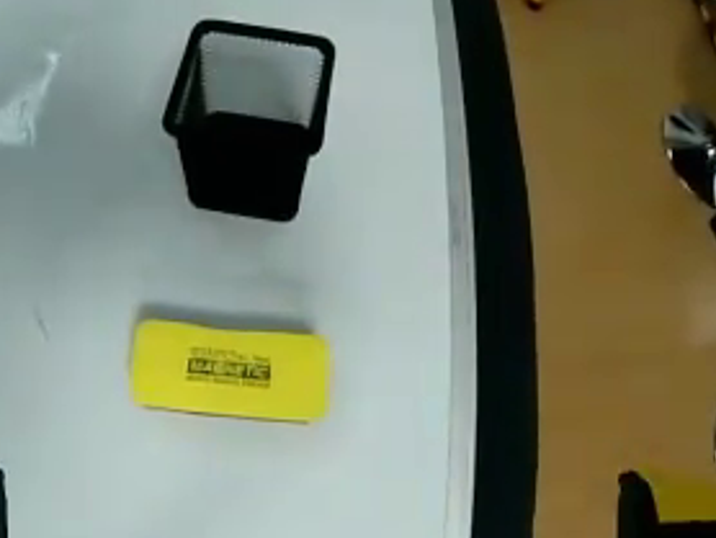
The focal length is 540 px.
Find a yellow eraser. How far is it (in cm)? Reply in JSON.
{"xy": [261, 374], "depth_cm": 29.0}
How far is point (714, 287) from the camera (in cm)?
129.9
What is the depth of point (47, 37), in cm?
38.1
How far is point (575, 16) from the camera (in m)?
1.586
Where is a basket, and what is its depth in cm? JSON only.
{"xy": [243, 117], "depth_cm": 35.0}
